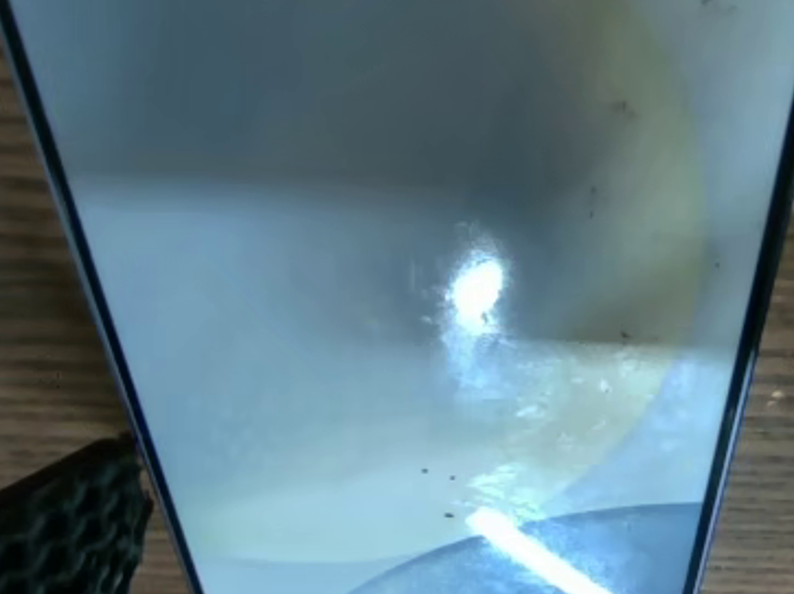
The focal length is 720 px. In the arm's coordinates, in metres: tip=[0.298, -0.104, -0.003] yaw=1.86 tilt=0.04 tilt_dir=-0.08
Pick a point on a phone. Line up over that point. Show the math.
Phone: at (417, 62)
Where the gripper would land: (477, 480)
Offset right in the picture ≈ -0.006 m
Offset up in the picture ≈ 0.056 m
Picture right, in the arm's axes = (cos(yaw), sin(yaw)) = (cos(1.86), sin(1.86)) = (-0.285, 0.958)
Picture up, in the arm's axes = (-sin(yaw), cos(yaw)) = (-0.958, -0.285)
Move = offset right × picture right + offset up × picture up = -0.006 × (-0.285, 0.958) + 0.056 × (-0.958, -0.285) = (-0.052, -0.022) m
New position = tip + move = (0.298, -0.104) + (-0.052, -0.022) = (0.246, -0.126) m
Length of the move = √((-0.052)² + (-0.022)²) = 0.056 m
Lined up already (within 0.02 m)? 0.056 ≥ 0.02, so no
